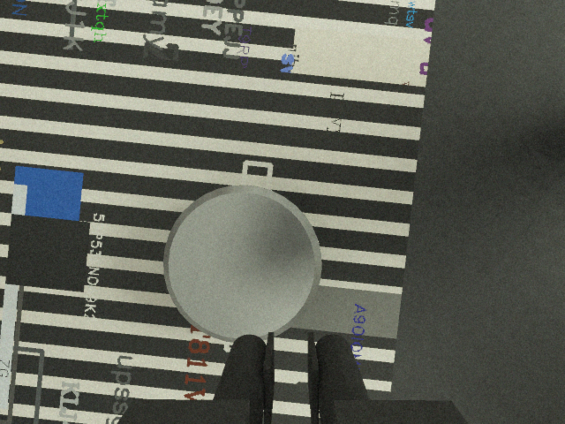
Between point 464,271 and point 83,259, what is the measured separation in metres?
0.24

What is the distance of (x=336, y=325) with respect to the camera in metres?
0.23

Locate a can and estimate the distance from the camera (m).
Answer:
[242, 263], 0.195 m

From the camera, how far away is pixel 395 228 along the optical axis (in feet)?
0.75

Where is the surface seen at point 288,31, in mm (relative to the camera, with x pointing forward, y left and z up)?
(227, -4, 110)

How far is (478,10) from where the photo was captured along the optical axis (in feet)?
0.74

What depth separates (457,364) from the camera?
0.23m

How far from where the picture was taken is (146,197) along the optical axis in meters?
0.23

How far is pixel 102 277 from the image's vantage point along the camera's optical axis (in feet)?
0.76

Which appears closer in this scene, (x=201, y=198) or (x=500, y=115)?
(x=201, y=198)

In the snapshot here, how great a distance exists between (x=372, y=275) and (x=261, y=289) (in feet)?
0.25

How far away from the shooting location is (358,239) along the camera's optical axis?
0.752 ft

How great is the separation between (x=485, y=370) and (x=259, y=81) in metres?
0.23

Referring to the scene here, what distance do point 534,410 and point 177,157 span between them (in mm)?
271

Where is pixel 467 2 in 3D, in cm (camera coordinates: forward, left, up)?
(22.6, -11.2, 12.7)

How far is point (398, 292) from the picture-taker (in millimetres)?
230

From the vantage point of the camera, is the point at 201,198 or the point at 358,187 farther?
the point at 358,187
